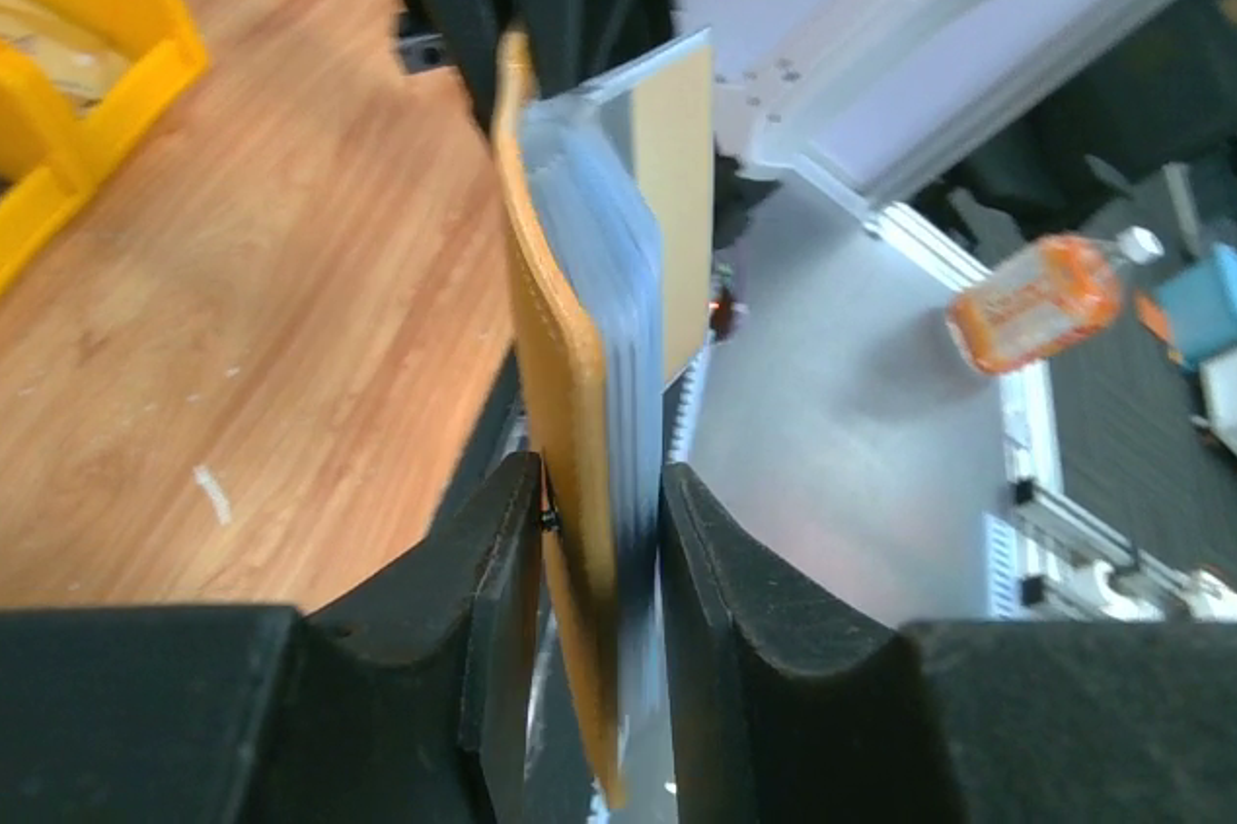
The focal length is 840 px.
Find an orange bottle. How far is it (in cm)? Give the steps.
Location: (1050, 297)
Edges: (1034, 245), (1082, 340)
Span in pixels = sqrt((1082 - 1034)^2 + (340 - 245)^2) = 106 px
Real span ≈ 10.7 cm
Depth = focal length * real span / span in pixels = 840 * 10.7 / 106 = 84.8 cm
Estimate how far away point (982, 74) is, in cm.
82.2
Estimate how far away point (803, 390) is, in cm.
73.7
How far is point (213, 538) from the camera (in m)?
0.421
